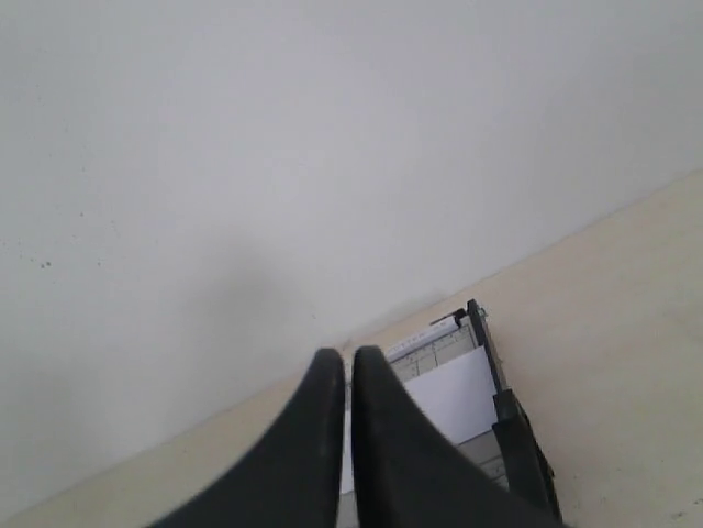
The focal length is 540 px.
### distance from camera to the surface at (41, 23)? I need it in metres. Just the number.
0.606

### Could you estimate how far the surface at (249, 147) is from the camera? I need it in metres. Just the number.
0.649

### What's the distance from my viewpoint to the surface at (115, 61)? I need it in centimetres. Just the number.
61.7

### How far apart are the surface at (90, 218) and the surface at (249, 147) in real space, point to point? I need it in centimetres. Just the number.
23.2

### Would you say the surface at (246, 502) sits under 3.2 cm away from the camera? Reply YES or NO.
NO

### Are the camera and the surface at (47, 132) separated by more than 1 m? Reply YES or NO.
NO

